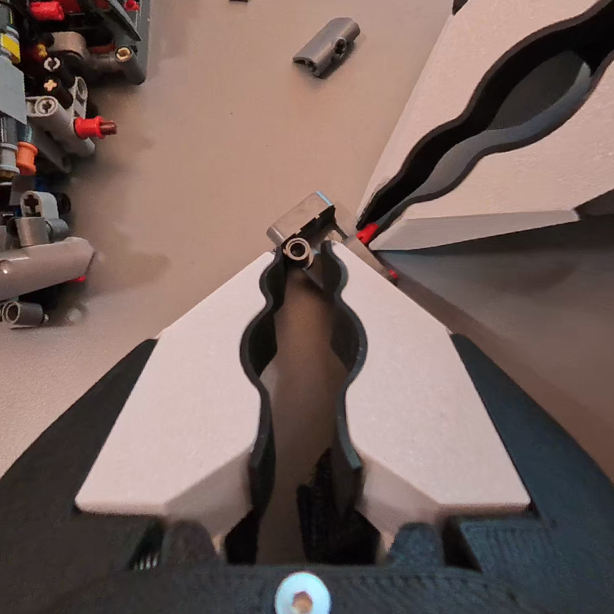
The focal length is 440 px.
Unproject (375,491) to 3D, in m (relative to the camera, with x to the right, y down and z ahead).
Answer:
(0.011, 0.029, 0.069)

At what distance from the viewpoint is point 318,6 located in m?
0.177

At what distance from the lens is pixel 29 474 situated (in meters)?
0.068

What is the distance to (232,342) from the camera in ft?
0.305

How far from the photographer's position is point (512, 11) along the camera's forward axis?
0.335ft

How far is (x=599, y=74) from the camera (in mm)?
93

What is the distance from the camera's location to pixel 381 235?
0.468 feet

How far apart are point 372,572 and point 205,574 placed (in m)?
0.020

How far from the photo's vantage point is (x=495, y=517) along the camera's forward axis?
6.3 centimetres

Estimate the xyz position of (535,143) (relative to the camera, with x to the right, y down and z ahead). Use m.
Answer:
(0.054, -0.038, 0.103)

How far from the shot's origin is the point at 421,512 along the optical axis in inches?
2.52

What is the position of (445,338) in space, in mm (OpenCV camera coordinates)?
(29, 7, 94)

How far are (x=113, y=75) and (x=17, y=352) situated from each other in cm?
11.1

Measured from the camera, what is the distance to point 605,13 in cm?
9.3
